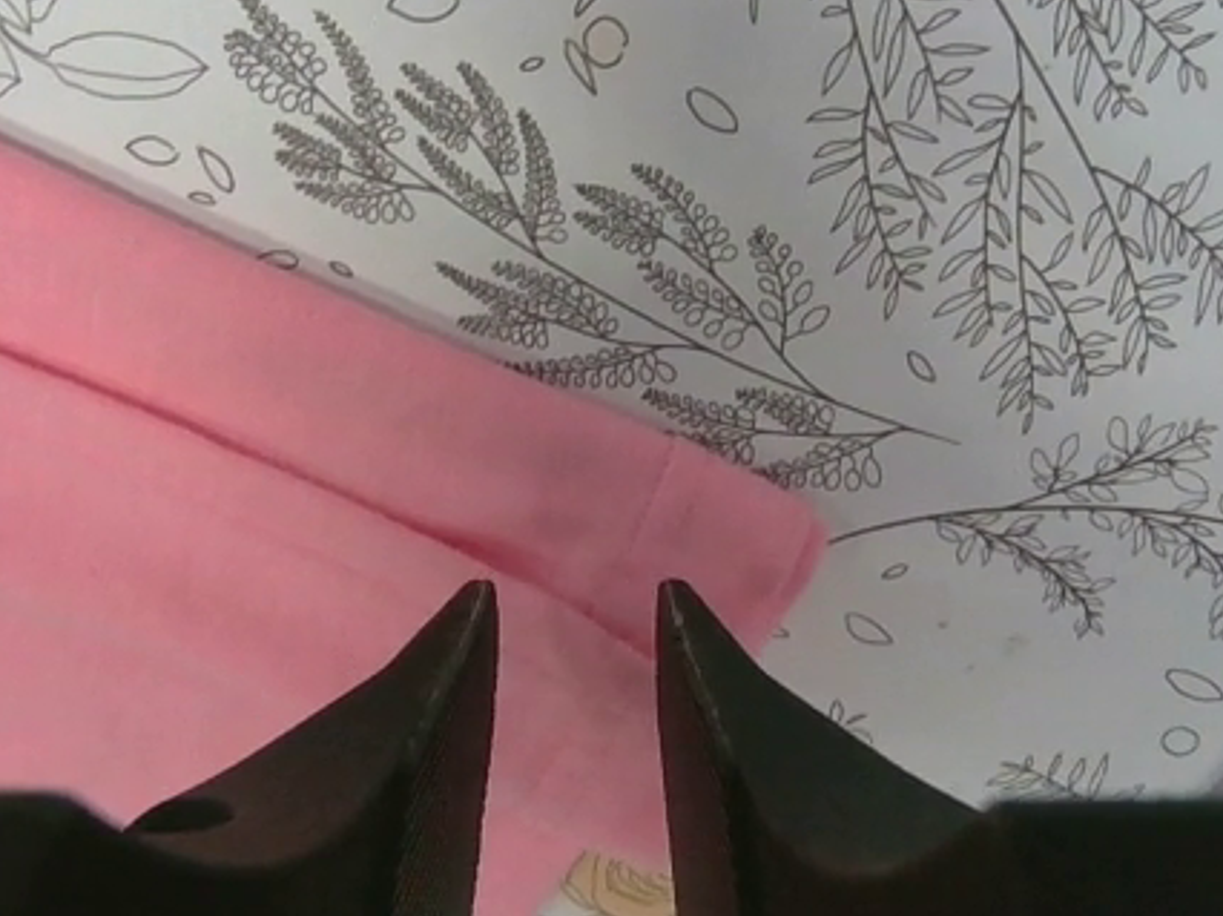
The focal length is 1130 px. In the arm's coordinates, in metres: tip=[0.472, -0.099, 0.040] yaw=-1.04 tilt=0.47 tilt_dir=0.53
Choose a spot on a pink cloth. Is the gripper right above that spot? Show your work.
Pink cloth: pixel (55, 495)
Going straight down, the gripper lands at: (575, 527)
Gap right in the image ≈ -0.078 m
Gap up in the image ≈ 0.006 m
Image right, in the arm's axes = (cos(yaw), sin(yaw)) = (cos(-1.04), sin(-1.04)) = (0.506, -0.862)
Image up, in the arm's axes = (-sin(yaw), cos(yaw)) = (0.862, 0.506)
Move = gap right · image right + gap up · image up = -0.078 · (0.506, -0.862) + 0.006 · (0.862, 0.506) = (-0.034, 0.070) m
New position = tip + move = (0.472, -0.099) + (-0.034, 0.070) = (0.438, -0.029) m
Distance to move = √((-0.034)² + 0.070²) = 0.078 m
Lined up (within 0.02 m)? 0.078 ≥ 0.02, so no
